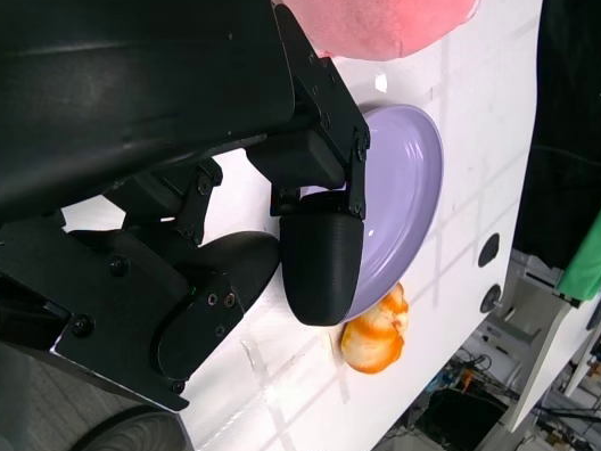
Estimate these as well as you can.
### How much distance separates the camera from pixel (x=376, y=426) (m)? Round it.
0.68 meters.

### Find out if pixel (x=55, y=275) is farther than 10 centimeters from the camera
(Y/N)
N.

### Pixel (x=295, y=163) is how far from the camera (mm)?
131 millimeters.

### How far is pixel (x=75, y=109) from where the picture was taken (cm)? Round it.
6 centimeters.

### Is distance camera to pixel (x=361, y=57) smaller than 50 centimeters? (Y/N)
Y.

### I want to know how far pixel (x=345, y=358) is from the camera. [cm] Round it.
48 centimeters.

